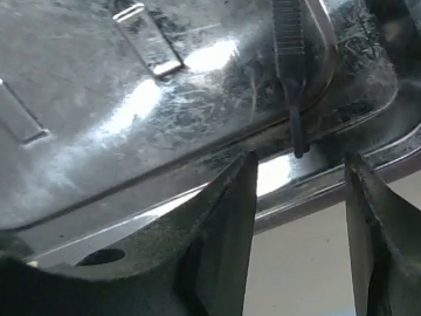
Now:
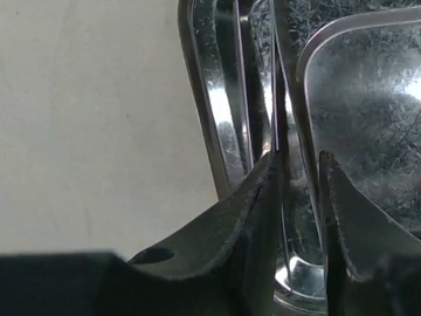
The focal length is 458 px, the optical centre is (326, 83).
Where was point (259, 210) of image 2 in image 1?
on the gripper
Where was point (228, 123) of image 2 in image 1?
out of view
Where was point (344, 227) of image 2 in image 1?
on the gripper
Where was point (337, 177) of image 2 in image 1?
on the gripper
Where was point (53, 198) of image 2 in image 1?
out of view
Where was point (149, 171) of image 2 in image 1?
out of view
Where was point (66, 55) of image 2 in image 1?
out of view
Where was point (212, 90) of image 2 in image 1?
out of view
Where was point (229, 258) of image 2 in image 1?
on the gripper
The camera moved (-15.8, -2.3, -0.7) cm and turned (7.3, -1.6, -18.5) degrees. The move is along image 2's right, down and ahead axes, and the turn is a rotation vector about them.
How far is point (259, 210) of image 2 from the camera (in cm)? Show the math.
In image 1: it moves with the camera, so can't triangulate
Depth by eye ≈ 9.6 cm
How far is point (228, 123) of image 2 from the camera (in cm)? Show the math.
In image 1: out of view, so can't triangulate
Depth by eye ≈ 17.9 cm
